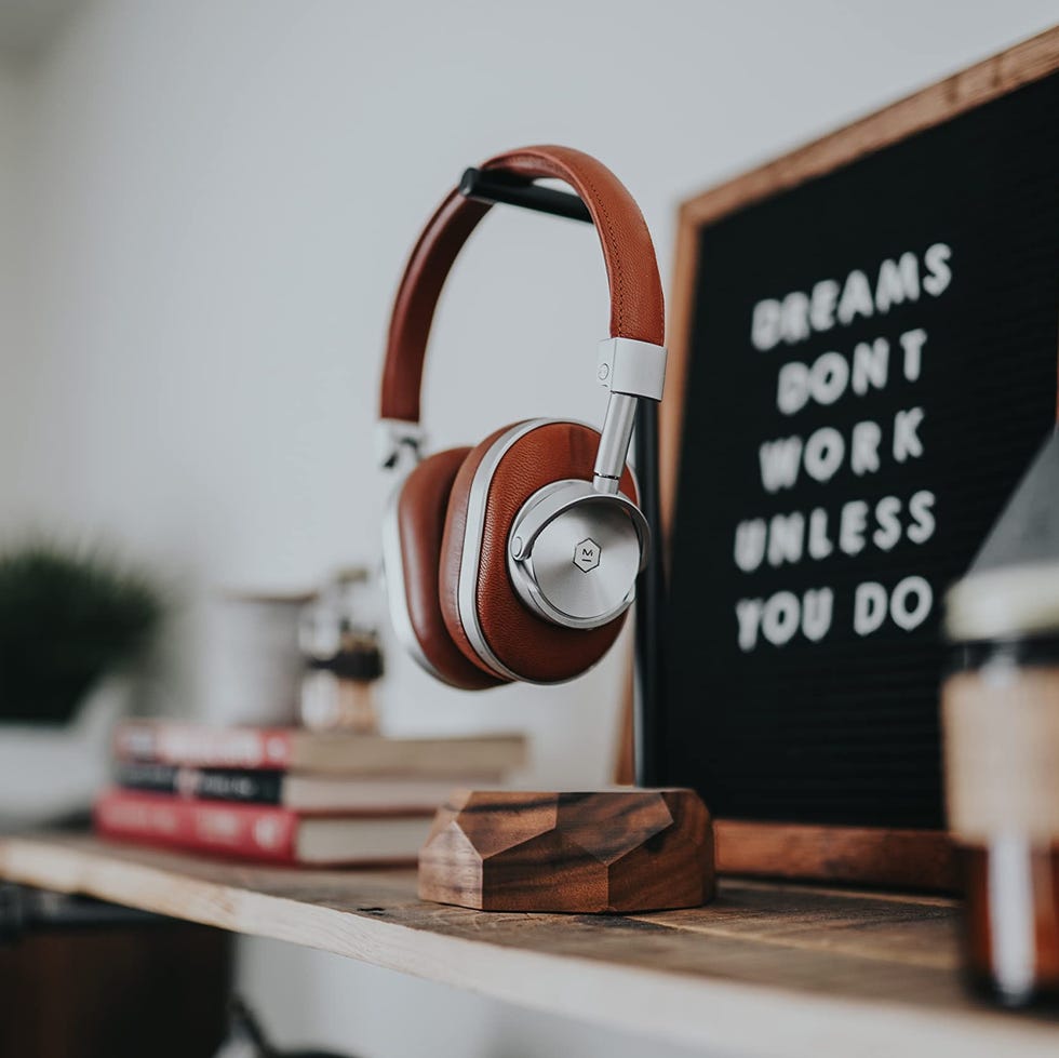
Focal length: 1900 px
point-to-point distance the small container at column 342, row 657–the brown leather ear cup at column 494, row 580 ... 36.5 cm.
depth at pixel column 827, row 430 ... 81.9 cm.
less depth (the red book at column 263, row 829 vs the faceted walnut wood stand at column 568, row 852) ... The faceted walnut wood stand.
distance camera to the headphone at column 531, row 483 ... 66.5 cm.
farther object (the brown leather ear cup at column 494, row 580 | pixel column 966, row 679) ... The brown leather ear cup at column 494, row 580.
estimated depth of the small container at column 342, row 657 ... 101.0 cm.
